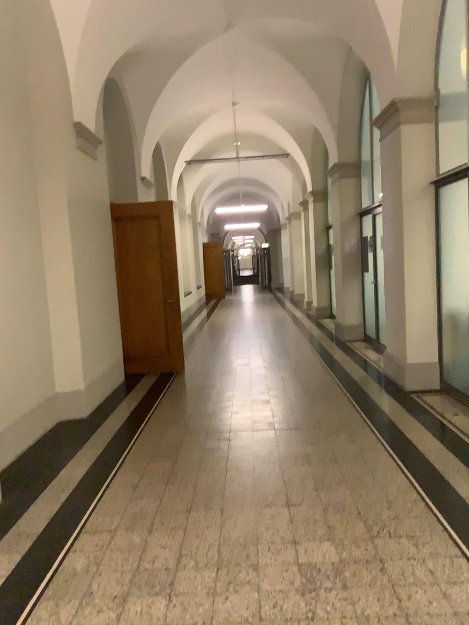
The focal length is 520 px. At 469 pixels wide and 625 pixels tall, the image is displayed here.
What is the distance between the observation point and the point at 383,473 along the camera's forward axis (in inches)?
139

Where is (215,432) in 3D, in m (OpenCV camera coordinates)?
(-0.18, 1.06, 4.53)

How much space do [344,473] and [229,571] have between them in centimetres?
131

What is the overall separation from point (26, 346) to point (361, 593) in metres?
3.43

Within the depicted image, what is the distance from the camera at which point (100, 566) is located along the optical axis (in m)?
2.62

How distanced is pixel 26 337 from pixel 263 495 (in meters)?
2.57

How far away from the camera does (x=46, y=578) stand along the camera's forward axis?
8.32 ft

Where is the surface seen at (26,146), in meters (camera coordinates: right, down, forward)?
(-1.92, -1.51, 4.79)

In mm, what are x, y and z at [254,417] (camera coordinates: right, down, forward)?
(173, 997, 4855)

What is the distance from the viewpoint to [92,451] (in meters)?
4.22

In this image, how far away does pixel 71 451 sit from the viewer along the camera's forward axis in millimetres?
4230

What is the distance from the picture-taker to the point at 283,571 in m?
2.49

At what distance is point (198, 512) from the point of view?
3127mm

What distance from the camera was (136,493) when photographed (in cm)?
343

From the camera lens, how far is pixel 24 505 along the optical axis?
3346 mm

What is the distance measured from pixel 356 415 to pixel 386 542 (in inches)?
84.4
